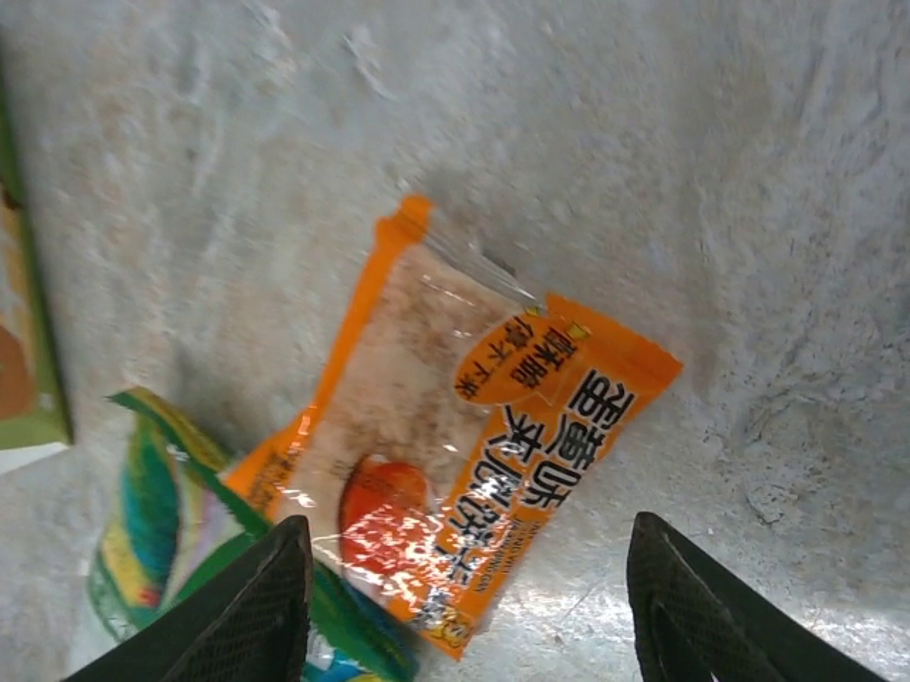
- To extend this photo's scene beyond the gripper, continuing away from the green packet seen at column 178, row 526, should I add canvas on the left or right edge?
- right
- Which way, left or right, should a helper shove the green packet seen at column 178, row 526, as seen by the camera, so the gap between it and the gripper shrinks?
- right
